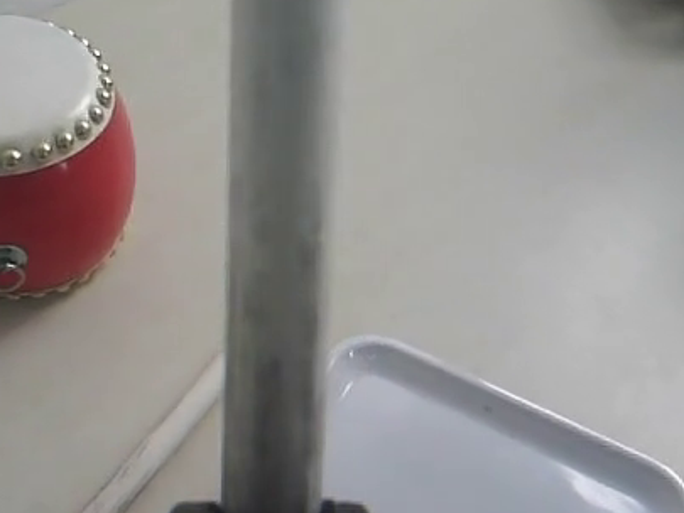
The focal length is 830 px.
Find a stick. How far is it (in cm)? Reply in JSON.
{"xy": [276, 228], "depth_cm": 9.6}
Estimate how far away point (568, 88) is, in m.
0.62
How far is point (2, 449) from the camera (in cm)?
40.4
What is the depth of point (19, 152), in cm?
38.7
